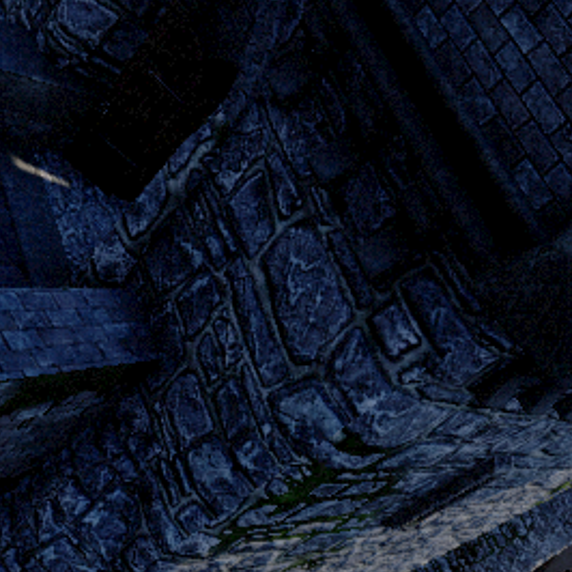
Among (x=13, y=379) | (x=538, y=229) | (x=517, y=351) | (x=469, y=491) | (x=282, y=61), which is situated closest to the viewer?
(x=538, y=229)

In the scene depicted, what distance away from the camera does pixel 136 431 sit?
7.35 meters

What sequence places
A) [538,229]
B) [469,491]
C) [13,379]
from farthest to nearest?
[469,491]
[13,379]
[538,229]

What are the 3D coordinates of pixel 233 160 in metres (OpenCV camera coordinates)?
(-0.49, -1.15, 7.14)

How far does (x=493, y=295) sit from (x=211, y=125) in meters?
3.82

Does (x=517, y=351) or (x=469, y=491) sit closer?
(x=517, y=351)

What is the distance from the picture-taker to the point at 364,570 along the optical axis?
12299mm

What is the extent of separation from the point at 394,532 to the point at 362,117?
6779 mm

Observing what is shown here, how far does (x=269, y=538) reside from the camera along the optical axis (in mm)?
7510

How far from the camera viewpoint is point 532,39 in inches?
187

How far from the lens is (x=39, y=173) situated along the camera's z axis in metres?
9.70

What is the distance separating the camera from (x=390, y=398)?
5.55 m

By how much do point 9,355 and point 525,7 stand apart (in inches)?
186

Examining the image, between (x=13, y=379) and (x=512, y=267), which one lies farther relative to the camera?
(x=13, y=379)

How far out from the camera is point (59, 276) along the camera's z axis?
861 centimetres

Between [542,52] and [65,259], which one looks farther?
[65,259]

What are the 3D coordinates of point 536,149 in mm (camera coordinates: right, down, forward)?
(1592, -818, 4535)

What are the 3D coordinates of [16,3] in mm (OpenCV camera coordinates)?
(-3688, -3732, 10718)

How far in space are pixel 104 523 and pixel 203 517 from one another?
1272 millimetres

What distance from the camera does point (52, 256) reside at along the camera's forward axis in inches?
345

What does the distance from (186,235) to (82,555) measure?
143 inches

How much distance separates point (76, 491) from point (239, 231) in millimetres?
3324

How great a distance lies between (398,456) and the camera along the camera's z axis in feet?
21.9
